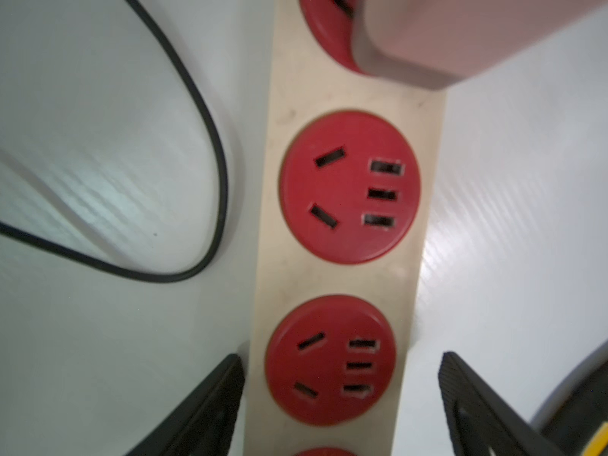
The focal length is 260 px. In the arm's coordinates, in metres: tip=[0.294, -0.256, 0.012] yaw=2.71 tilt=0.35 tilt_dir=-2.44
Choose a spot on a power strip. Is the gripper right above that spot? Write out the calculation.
Power strip: at (314, 89)
Where the gripper would land: (342, 366)
Offset right in the image ~ -0.009 m
Offset up in the image ~ 0.087 m
Image right, in the arm's axes = (cos(yaw), sin(yaw)) = (cos(2.71), sin(2.71)) = (-0.908, 0.418)
Image up, in the arm's axes = (-sin(yaw), cos(yaw)) = (-0.418, -0.908)
Move = offset right * image right + offset up * image up = -0.009 * (-0.908, 0.418) + 0.087 * (-0.418, -0.908) = (-0.028, -0.083) m
Goal = tip + move = (0.294, -0.256) + (-0.028, -0.083) = (0.266, -0.339) m
Distance to move = sqrt((-0.028)**2 + (-0.083)**2) = 0.088 m
Lined up (within 0.02 m)? 0.088 >= 0.02, so no
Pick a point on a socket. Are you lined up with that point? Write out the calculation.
Socket: at (350, 173)
Where the gripper would land: (342, 366)
Offset right in the image ~ 0.000 m
Offset up in the image ~ 0.066 m
Image right, in the arm's axes = (cos(yaw), sin(yaw)) = (cos(2.71), sin(2.71)) = (-0.908, 0.418)
Image up, in the arm's axes = (-sin(yaw), cos(yaw)) = (-0.418, -0.908)
Move = offset right * image right + offset up * image up = 0.000 * (-0.908, 0.418) + 0.066 * (-0.418, -0.908) = (-0.028, -0.060) m
Goal = tip + move = (0.294, -0.256) + (-0.028, -0.060) = (0.266, -0.316) m
Distance to move = sqrt((-0.028)**2 + (-0.060)**2) = 0.066 m
Lined up (within 0.02 m)? 0.066 >= 0.02, so no
